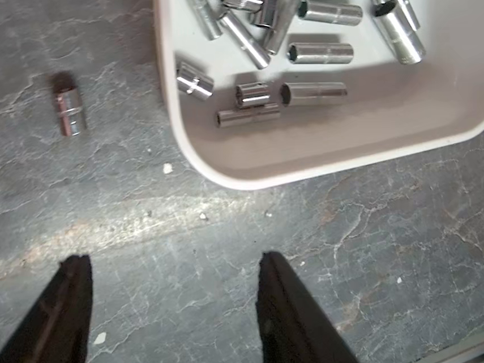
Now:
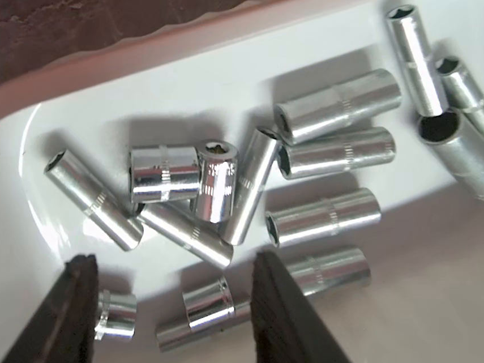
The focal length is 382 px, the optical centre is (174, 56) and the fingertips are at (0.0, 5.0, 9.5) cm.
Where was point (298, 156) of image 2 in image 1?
[312, 6]
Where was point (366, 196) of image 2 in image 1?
[346, 46]
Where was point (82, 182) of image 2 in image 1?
out of view
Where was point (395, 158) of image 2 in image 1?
[361, 23]
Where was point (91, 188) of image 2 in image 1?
out of view
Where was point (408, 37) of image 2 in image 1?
out of view
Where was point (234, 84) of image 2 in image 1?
out of view
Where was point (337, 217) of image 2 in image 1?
[331, 51]
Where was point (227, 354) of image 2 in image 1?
[259, 136]
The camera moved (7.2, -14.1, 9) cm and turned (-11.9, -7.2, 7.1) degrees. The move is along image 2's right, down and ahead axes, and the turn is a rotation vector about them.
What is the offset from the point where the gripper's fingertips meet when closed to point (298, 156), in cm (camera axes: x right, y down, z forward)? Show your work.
Same point in image 1: (312, 6)
Lens distortion: small
Corrected for the turn = (312, 6) rotated by (11.9, 7.2, -7.1) degrees = (366, -106)
Shift in y = -106 − 156 = -262 px
Pixels from centre = -106 − 56 = -162 px
Depth = (focal length × move down − pixels from centre × move ahead) / shift = (382 × (-14.1) − (-162) × 9) / (-262) = (-5386.2 − (-1458)) / (-262) = -3928.2 / (-262) = 15.0 cm
Right of the camera ≈ 4.9 cm
Down from the camera ≈ 3.7 cm
Offset = (right, down, depth) − fingertips = (4.9, 3.7, 15.0) − (0.0, 5.0, 9.5) = (4.9, -1.3, 5.5) cm
Is that point where the fingertips would close? no
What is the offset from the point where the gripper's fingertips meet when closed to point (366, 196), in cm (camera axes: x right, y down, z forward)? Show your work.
Same point in image 1: (346, 46)
Lens distortion: small
Corrected for the turn = (346, 46) rotated by (11.9, 7.2, -7.1) degrees = (407, -66)
Shift in y = -66 − 196 = -262 px
Pixels from centre = -66 − 56 = -122 px
Depth = (focal length × move down − pixels from centre × move ahead) / shift = (382 × (-14.1) − (-122) × 9) / (-262) = (-5386.2 − (-1098)) / (-262) = -4288.2 / (-262) = 16.4 cm
Right of the camera ≈ 8.3 cm
Down from the camera ≈ 5.7 cm
Offset = (right, down, depth) − fingertips = (8.3, 5.7, 16.4) − (0.0, 5.0, 9.5) = (8.3, 0.7, 6.9) cm
Is that point where the fingertips would close? no
